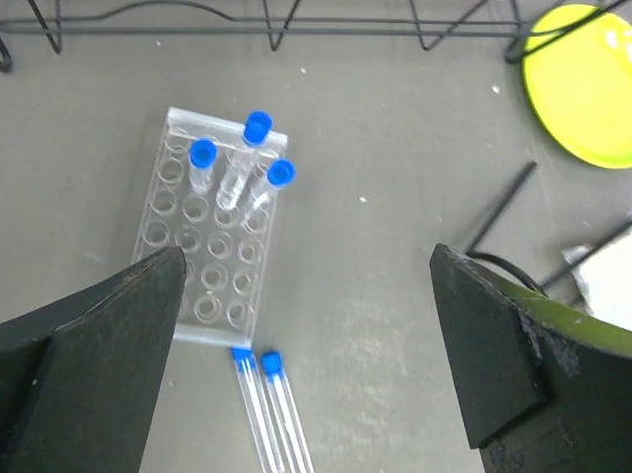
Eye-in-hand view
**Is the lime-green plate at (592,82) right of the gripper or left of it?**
Right

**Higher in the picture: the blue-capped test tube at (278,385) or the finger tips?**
The finger tips

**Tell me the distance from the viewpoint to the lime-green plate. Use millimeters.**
About 396mm

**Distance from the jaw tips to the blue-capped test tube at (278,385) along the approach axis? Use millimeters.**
About 12mm

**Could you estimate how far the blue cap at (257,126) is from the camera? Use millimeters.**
About 224mm

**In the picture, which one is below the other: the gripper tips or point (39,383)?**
Point (39,383)

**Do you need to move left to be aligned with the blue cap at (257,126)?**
Yes

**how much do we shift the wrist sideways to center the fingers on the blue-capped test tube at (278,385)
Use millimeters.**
Left 17mm

